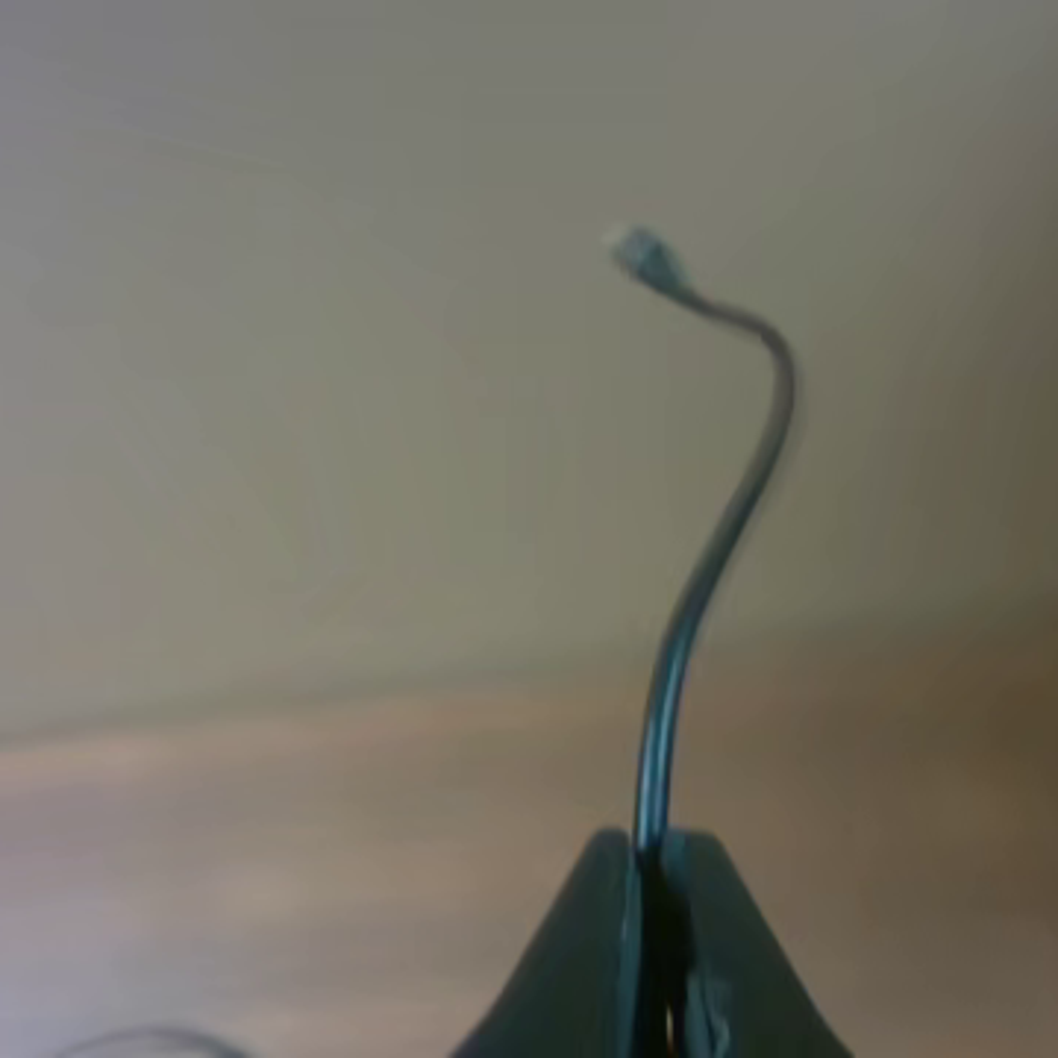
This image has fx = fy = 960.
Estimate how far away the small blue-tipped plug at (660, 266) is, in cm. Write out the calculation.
Real size ≈ 5.5 cm
Endpoints: (611, 233), (689, 286)
Size in pixels = sqrt((689 - 611)^2 + (286 - 233)^2) = 94 px
Depth = focal length * real size / size in pixels = 960 * 5.5 / 94 = 56.2 cm
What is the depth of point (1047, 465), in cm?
67.9
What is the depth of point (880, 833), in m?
0.584
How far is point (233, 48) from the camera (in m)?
0.461
